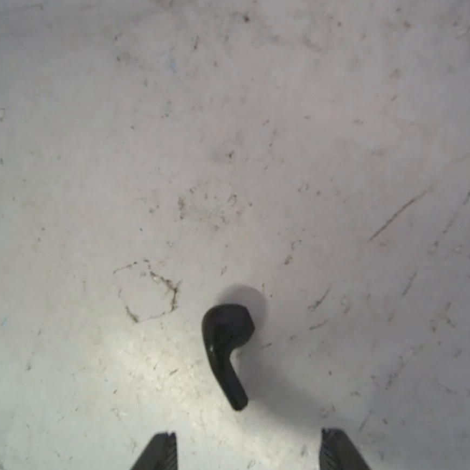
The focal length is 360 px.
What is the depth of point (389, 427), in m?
0.11
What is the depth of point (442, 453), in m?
0.11
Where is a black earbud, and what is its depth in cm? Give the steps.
Pixel: (227, 325)
Edges: (228, 304), (228, 399)
Size in the image = 399 - 304 = 95 px
True size ~ 2.9 cm
Distance from the camera = focal length * true size / size in the image = 360 * 2.9 / 95 = 11.0 cm
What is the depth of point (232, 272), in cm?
12.0
